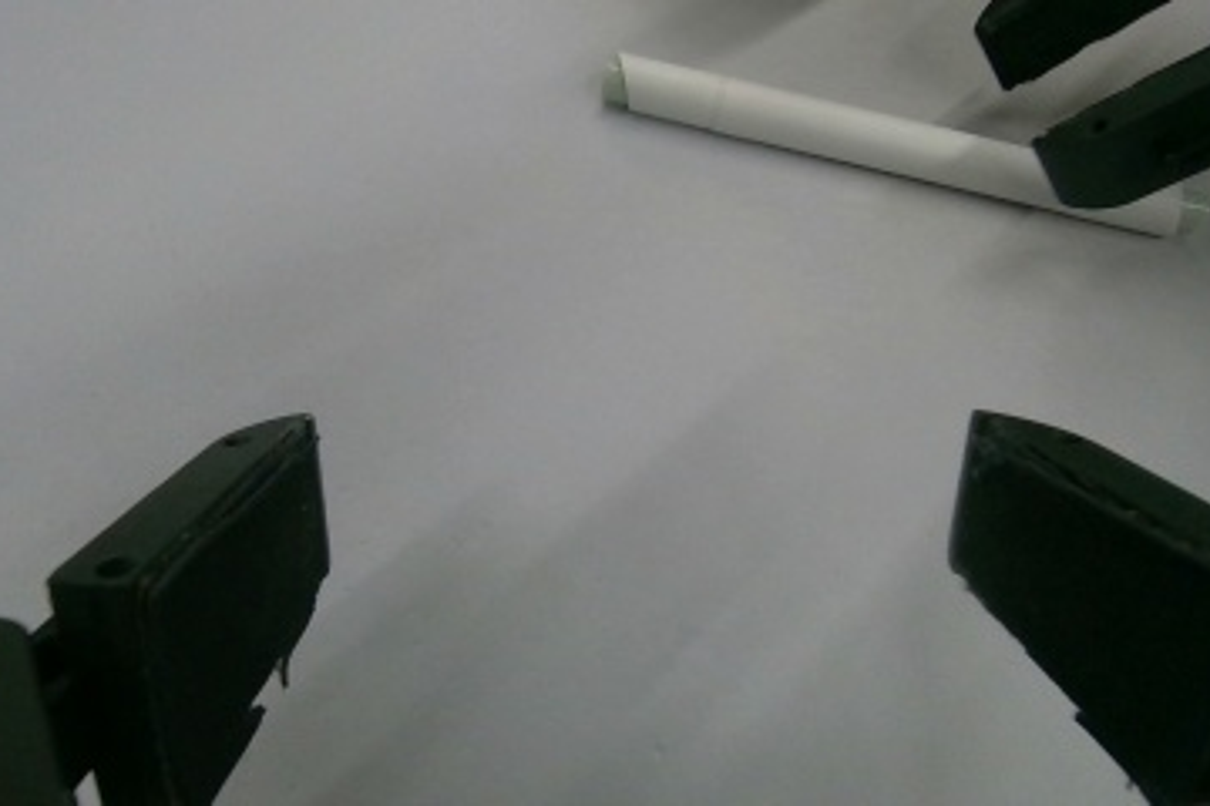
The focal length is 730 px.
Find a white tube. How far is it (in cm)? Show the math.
Location: (875, 142)
Edges: (610, 78), (1199, 217)
Apparent span = √((1199 − 610)² + (217 − 78)²) = 605 px
Actual span ≈ 14.8 cm
Distance = focal length × actual span / apparent span = 730 × 14.8 / 605 = 17.9 cm
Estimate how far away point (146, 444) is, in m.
0.135
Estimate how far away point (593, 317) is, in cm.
15.5
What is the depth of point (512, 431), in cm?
14.1
